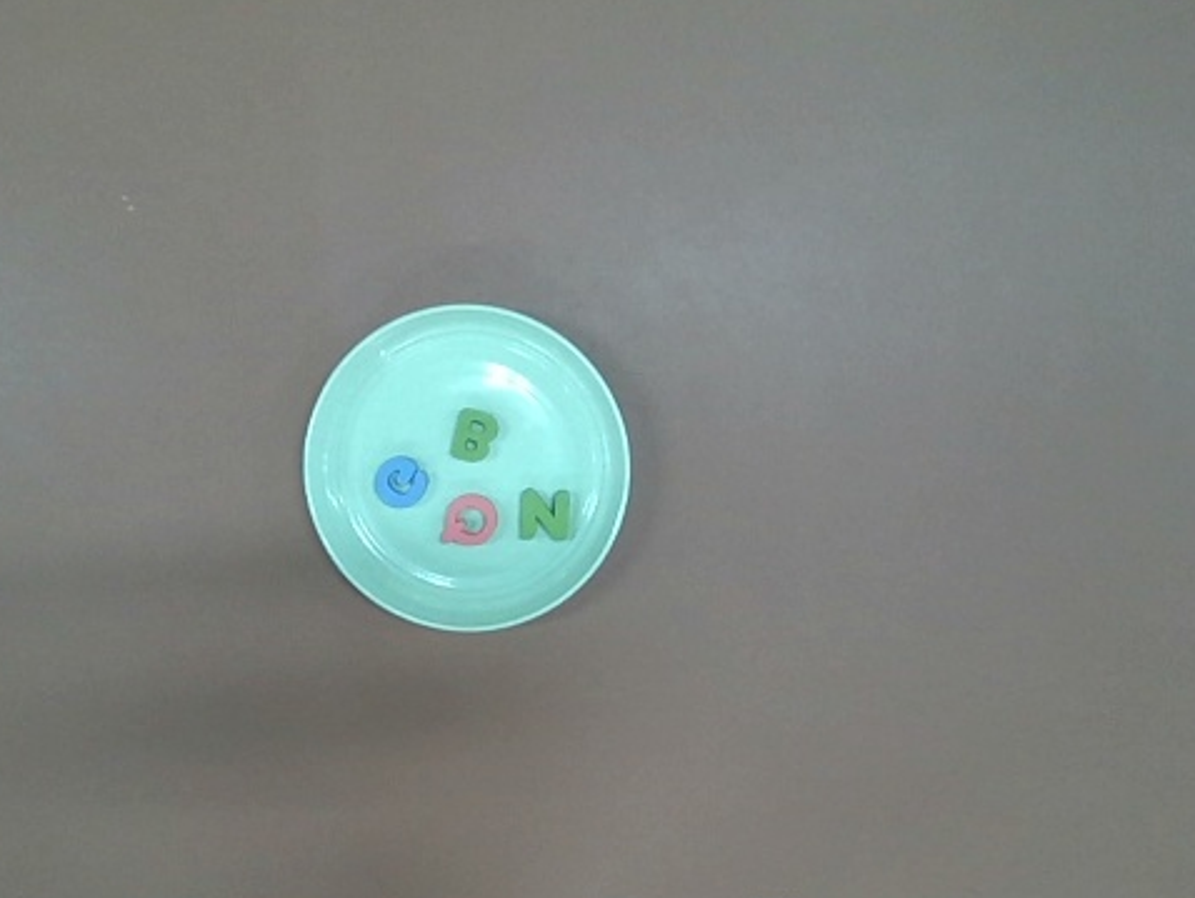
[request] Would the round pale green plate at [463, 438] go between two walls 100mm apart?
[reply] Nope
